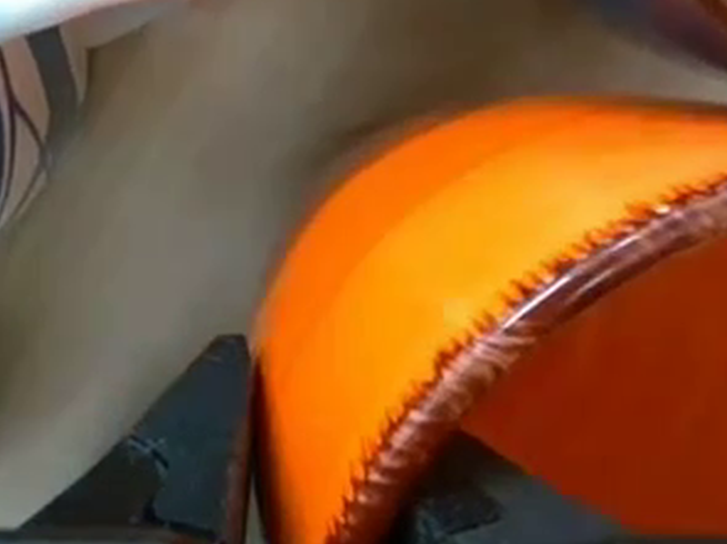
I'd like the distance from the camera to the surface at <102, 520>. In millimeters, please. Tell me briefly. Depth: 58 millimeters.
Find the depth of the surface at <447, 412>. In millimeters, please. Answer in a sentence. The depth is 67 millimeters.
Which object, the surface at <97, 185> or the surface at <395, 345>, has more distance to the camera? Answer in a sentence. The surface at <97, 185> is deeper.
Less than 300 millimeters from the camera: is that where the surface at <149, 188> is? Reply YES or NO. YES
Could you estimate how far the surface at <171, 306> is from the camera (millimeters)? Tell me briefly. 180 millimeters from the camera.
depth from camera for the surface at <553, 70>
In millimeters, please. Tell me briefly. Roughly 166 millimeters.
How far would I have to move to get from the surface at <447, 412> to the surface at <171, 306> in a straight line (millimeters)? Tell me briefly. About 124 millimeters, straight-line.
